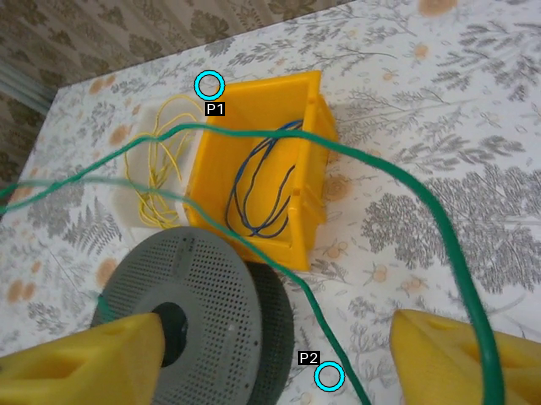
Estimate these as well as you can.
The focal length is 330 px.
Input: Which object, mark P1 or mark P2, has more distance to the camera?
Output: mark P1
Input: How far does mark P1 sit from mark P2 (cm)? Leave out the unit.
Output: 41.4
